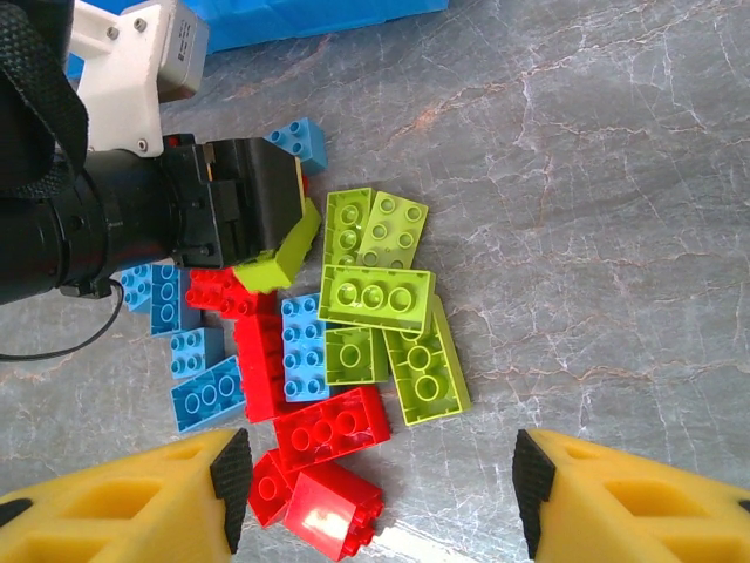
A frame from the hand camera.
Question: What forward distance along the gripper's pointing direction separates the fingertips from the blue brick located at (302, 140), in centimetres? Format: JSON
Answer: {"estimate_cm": 24.8}

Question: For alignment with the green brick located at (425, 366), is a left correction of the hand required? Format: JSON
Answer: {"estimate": false}

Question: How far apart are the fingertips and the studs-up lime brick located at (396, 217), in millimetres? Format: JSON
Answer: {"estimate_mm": 190}

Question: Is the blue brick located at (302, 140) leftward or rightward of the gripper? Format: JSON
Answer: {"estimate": "left"}

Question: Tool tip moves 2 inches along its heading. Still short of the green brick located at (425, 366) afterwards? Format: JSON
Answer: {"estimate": true}

